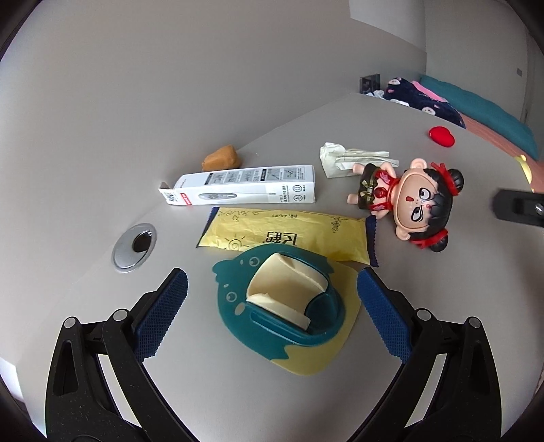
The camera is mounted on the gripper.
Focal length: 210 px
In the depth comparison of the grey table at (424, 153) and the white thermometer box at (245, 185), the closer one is the white thermometer box.
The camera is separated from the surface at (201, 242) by 7 in.
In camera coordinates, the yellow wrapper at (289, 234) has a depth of 6 in.
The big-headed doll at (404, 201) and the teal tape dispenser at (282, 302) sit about 4 in from each other.
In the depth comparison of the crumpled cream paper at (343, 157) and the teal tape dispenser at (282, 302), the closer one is the teal tape dispenser.
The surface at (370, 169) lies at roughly 6 in from the camera.
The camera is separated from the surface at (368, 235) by 6 in.
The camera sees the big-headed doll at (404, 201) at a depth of 5 in.
